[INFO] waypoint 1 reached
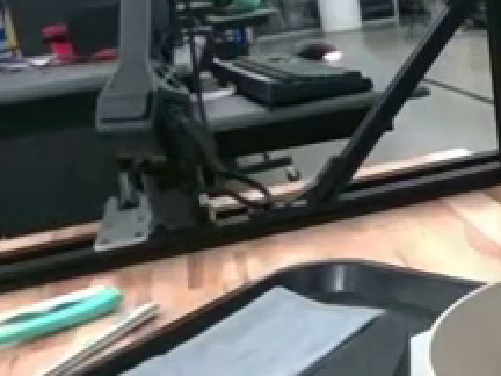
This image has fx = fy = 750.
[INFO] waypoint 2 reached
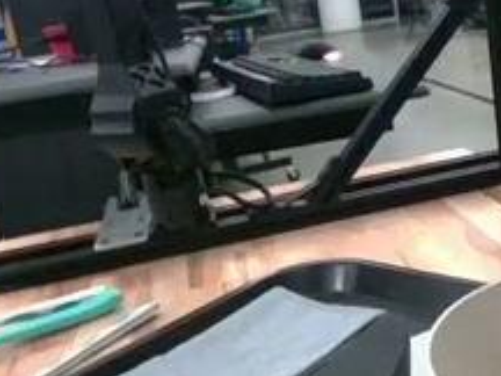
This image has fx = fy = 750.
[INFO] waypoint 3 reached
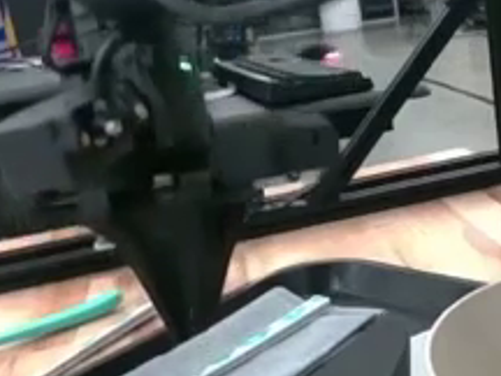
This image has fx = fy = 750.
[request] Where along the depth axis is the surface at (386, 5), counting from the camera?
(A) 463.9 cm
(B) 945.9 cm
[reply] A
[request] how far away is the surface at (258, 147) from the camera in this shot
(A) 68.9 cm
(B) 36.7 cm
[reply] B
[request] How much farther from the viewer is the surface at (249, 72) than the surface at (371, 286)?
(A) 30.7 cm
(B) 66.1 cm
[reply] B
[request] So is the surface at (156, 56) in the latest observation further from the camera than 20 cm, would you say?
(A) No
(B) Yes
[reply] B
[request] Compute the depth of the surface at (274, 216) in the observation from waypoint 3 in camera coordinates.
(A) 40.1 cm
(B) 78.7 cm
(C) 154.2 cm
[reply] B
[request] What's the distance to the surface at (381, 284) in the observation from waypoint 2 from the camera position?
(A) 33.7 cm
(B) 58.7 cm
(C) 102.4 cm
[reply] B
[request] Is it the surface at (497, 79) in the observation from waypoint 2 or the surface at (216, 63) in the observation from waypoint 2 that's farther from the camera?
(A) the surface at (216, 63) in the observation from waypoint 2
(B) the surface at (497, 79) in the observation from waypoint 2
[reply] A
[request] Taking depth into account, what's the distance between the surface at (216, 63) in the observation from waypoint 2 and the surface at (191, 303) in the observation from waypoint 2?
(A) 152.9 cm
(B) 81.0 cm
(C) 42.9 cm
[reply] B
